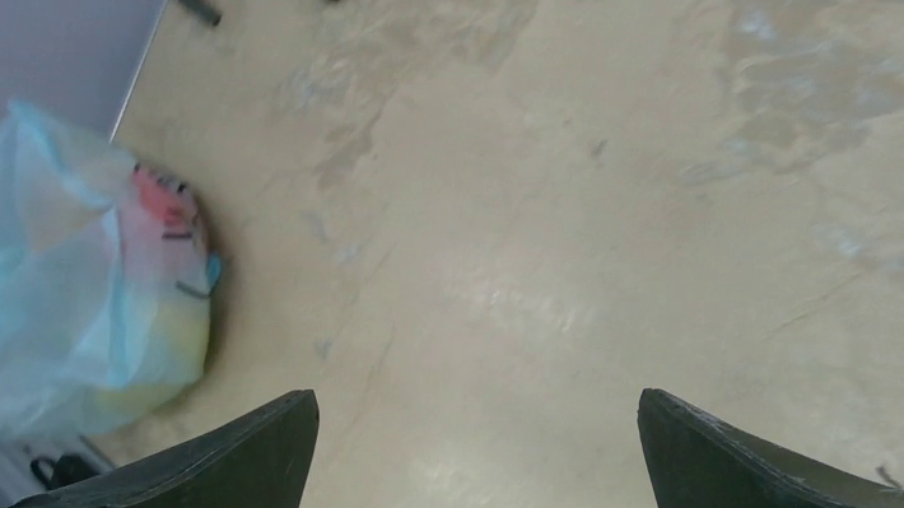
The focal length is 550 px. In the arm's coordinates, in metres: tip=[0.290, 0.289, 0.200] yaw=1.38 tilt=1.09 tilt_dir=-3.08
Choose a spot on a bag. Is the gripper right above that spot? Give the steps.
Bag: at (73, 303)
Going straight down, the gripper lands at: (614, 420)
Gap right in the image ≈ -0.350 m
Gap up in the image ≈ 0.079 m
Image right, in the arm's axes = (cos(yaw), sin(yaw)) = (cos(1.38), sin(1.38)) = (0.190, 0.982)
Image up, in the arm's axes = (-sin(yaw), cos(yaw)) = (-0.982, 0.190)
Move = gap right · image right + gap up · image up = -0.350 · (0.190, 0.982) + 0.079 · (-0.982, 0.190) = (-0.144, -0.329) m
Goal = tip + move = (0.290, 0.289) + (-0.144, -0.329) = (0.146, -0.040) m
Length of the move = √((-0.144)² + (-0.329)²) = 0.359 m
Lined up (within 0.02 m)? 0.359 ≥ 0.02, so no
